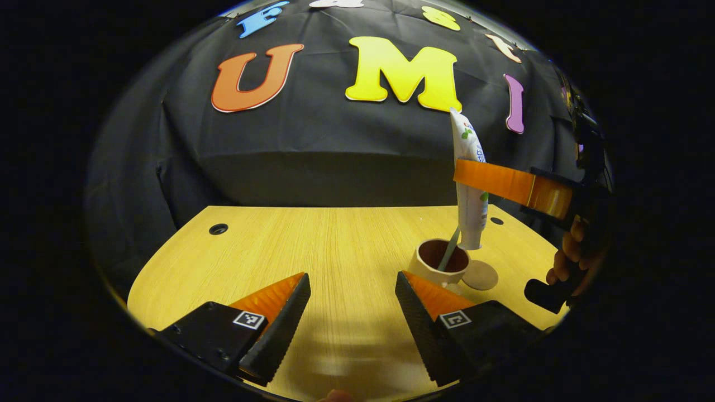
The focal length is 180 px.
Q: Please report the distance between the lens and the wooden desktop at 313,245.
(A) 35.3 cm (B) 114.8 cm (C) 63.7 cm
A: A
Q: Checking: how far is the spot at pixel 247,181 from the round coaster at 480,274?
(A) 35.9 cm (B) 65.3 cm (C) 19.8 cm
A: B
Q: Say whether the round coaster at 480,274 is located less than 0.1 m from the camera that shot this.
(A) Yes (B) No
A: B
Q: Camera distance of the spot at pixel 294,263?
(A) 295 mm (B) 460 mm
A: A
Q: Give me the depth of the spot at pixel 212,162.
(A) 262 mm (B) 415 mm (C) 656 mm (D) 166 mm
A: B
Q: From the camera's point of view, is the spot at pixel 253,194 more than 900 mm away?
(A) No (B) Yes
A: A
